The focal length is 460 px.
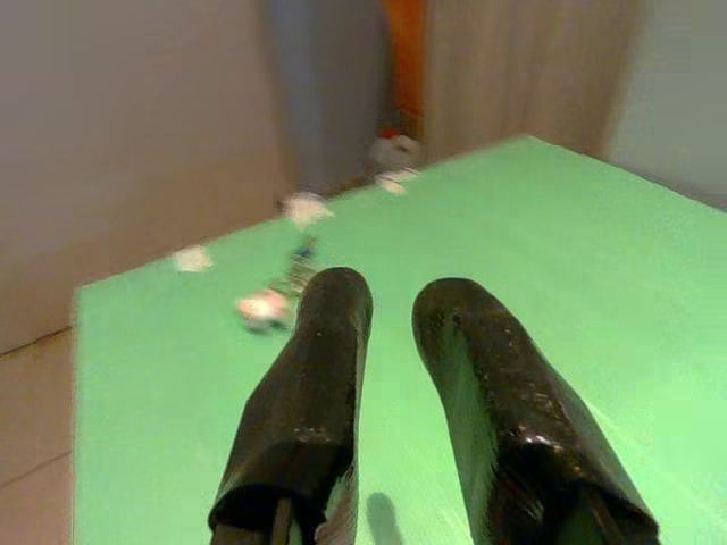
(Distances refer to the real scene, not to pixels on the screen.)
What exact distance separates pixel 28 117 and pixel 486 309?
106.5 centimetres

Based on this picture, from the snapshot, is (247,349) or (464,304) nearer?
(464,304)

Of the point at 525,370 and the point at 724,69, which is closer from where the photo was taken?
the point at 525,370

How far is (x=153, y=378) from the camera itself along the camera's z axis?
36.7 cm

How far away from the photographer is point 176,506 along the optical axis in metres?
0.284

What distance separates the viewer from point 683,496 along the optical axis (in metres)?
0.262

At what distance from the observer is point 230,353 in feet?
1.243

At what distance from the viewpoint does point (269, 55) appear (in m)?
1.030

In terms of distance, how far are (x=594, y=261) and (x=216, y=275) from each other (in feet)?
1.217

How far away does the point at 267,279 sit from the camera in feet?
1.475

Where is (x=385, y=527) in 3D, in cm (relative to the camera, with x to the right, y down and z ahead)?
(1.2, 14.9, 26.3)

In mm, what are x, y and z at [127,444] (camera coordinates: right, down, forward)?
(-168, 125, 322)

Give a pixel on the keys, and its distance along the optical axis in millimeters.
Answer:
(280, 295), 412 millimeters

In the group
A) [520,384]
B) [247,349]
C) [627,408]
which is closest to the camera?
[520,384]

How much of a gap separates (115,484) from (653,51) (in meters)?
0.626

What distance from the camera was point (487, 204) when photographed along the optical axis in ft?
1.713

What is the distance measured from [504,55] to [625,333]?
0.623 m

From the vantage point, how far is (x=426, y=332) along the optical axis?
0.096 m
